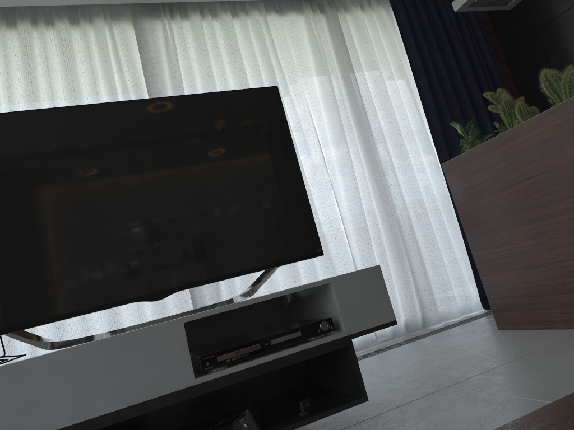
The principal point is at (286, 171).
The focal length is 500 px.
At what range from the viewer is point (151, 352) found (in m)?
1.38

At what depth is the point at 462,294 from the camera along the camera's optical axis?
354 centimetres

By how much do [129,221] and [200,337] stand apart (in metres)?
0.54

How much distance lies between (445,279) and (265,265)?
2.15m

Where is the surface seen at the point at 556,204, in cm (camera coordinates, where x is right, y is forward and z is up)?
(122, 224, -15)

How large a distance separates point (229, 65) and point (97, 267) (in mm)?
2222

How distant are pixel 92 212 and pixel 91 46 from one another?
197 cm

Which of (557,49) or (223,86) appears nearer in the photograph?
(223,86)

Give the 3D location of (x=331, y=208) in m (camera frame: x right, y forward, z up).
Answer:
(0.30, 3.40, -0.26)

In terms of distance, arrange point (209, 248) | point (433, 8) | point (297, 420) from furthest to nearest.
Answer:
point (433, 8) > point (209, 248) > point (297, 420)

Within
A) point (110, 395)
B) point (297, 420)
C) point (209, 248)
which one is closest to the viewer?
point (110, 395)

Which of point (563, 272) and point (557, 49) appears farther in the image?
point (557, 49)

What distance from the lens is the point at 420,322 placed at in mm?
3345

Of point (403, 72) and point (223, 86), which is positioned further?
point (403, 72)

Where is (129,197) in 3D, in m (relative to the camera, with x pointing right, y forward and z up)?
(-0.54, 1.69, -0.09)

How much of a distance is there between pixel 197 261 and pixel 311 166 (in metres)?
1.85

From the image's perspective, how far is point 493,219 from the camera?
8.55 ft

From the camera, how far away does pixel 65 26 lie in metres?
3.18

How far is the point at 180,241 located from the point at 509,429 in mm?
1379

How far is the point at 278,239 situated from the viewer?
1.81m

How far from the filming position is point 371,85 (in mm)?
3885

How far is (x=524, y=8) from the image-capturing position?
3.99 metres

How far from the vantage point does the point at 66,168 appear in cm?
165
